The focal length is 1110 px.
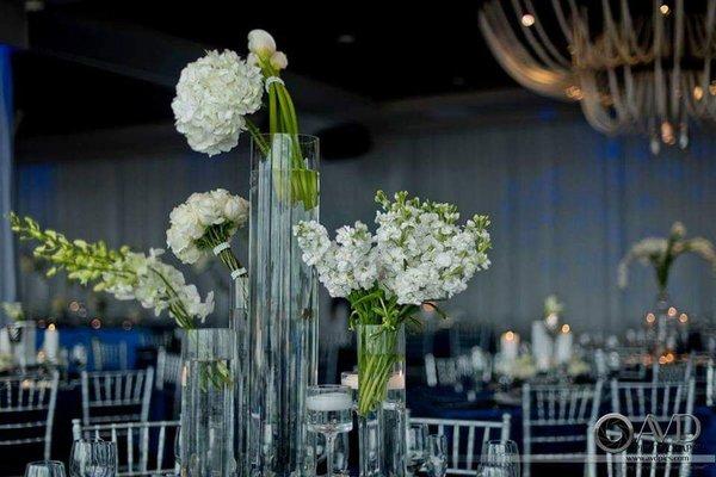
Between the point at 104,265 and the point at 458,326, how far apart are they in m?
9.78

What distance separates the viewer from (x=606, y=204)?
1173 cm

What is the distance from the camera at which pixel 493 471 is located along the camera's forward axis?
7.67 ft

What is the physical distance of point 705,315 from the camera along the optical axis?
1093cm

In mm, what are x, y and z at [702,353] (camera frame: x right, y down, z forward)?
(2360, 789, 7602)

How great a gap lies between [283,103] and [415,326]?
1.86 feet

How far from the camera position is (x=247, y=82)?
7.64 ft

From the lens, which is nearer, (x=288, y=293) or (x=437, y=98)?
(x=288, y=293)

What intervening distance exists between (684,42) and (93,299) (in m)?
8.57

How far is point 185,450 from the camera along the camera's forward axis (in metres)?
2.36

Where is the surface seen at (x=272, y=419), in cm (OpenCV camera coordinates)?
(-18, 38, 233)

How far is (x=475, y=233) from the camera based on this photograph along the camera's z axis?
2.24m

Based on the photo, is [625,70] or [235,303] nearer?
[235,303]

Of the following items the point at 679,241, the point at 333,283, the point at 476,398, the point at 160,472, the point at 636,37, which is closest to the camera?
the point at 333,283

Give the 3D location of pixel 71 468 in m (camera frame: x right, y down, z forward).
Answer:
(-0.65, 0.52, 2.51)

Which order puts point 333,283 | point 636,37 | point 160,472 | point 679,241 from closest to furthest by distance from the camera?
point 333,283, point 160,472, point 636,37, point 679,241

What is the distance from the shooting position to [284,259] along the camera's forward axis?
235 cm

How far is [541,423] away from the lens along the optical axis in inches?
206

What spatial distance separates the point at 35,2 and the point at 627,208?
627 cm

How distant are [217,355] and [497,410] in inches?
116

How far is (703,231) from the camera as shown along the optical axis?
11133 mm

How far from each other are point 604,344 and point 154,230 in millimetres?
6664

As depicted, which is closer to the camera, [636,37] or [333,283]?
[333,283]
